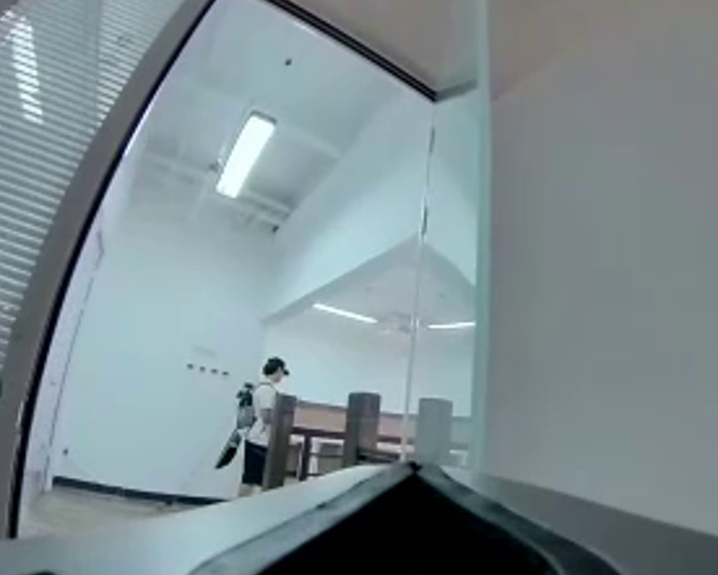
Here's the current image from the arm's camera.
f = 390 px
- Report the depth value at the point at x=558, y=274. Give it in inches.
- About 43 inches
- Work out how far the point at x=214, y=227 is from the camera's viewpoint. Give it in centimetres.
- About 453 centimetres
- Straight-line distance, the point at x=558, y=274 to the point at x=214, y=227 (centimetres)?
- About 419 centimetres
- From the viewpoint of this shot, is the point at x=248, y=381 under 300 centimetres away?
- No
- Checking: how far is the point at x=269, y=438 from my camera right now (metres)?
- About 3.21 metres
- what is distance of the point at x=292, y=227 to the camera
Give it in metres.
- About 4.24 metres
